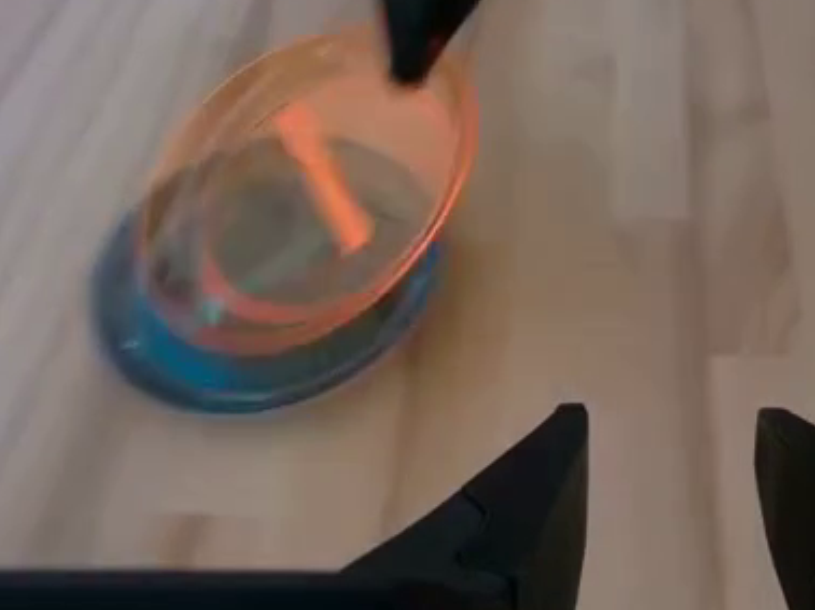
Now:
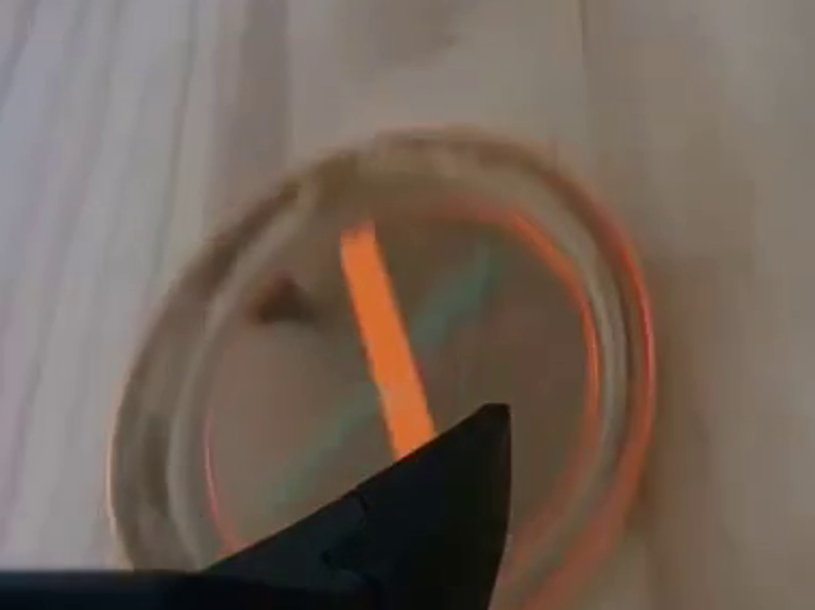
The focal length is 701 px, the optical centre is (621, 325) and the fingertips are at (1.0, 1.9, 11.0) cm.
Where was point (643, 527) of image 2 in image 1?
[407, 370]
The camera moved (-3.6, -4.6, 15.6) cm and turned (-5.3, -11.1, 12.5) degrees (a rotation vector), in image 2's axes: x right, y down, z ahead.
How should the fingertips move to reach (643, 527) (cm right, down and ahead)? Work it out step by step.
Match in image 1: (407, 370)
Lens distortion: small
Corrected for the turn = (407, 370) rotated by (5.3, 11.1, -12.5) degrees = (556, 334)
Parallax in y = 334 - 527 = -193 px
Pixels from centre = 334 - 325 = 9 px
Depth = (focal length × move down - pixels from centre × move ahead) / parallax = (701 × (-4.6) - 9 × 15.6) / (-193) = (-3224.6 - 140.4) / (-193) = -3365 / (-193) = 17.4 cm
Right of the camera = (x - centre x) × depth / focal length = (643 - 621) × 17.4 / 701 = 0.5 cm
Down from the camera = (y - centre y) × depth / focal length = (527 - 325) × 17.4 / 701 = 5.0 cm
Offset = (right, down, depth) - fingertips = (0.5, 5.0, 17.4) - (1.0, 1.9, 11.0) = (-0.5, 3.1, 6.4) cm
If I closed now, would that point be between the fingertips? no
